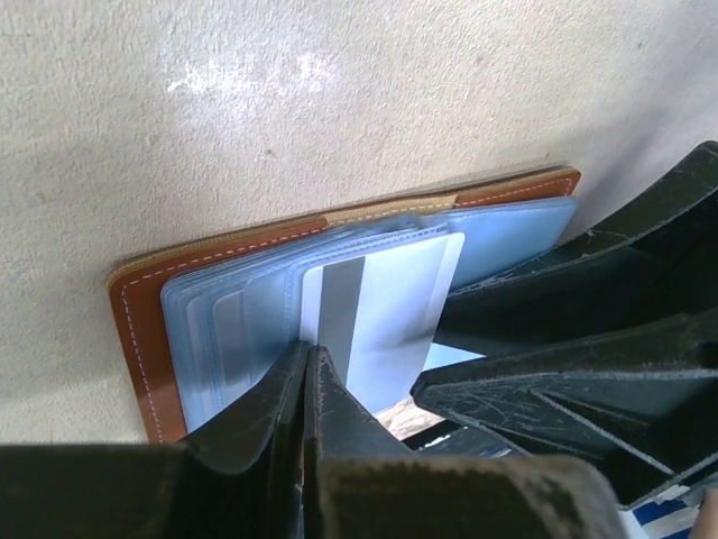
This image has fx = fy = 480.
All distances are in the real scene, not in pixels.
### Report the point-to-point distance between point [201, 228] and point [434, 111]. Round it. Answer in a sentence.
The 3D distance between point [201, 228] and point [434, 111] comes to 7 centimetres.

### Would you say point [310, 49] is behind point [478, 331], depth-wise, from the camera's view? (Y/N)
N

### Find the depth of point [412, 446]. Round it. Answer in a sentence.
Point [412, 446] appears at a camera distance of 28 centimetres.

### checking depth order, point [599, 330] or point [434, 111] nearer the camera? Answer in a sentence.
Comparing point [599, 330] with point [434, 111], the nearer to the camera is point [434, 111].

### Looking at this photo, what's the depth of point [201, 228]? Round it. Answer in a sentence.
Looking through the camera, point [201, 228] is about 11 centimetres away.

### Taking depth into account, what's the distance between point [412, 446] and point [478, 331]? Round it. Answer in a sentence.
Taking depth into account, point [412, 446] and point [478, 331] are 12 centimetres apart.

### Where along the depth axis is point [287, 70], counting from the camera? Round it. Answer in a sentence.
In camera coordinates, point [287, 70] has a depth of 10 centimetres.

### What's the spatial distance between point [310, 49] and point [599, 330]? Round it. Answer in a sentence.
Between point [310, 49] and point [599, 330], the distance is 15 centimetres.

